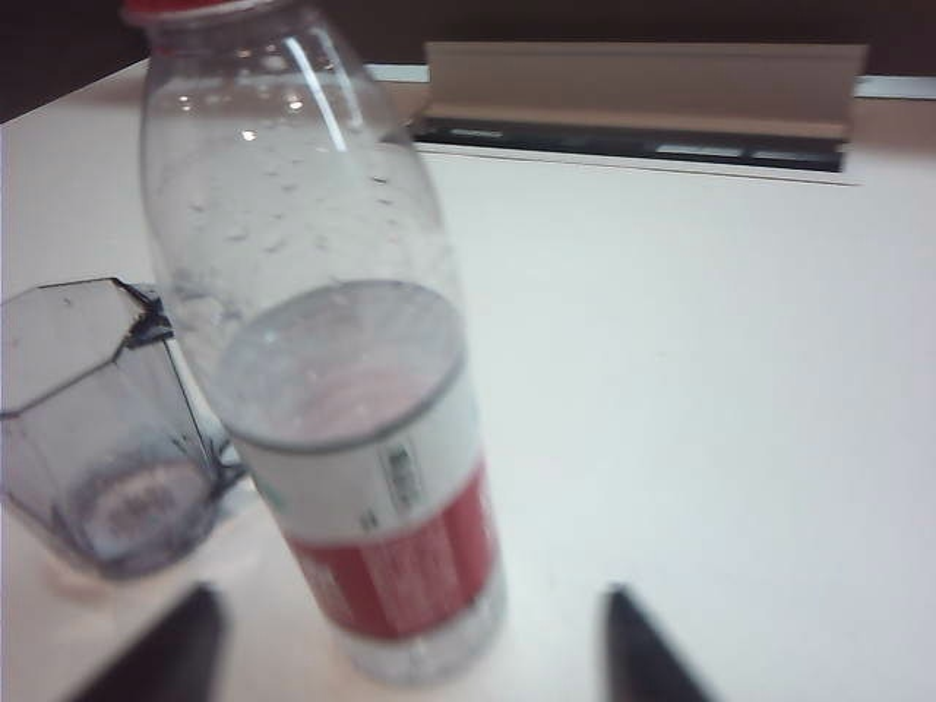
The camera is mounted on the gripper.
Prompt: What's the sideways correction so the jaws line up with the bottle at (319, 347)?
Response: 2cm left.

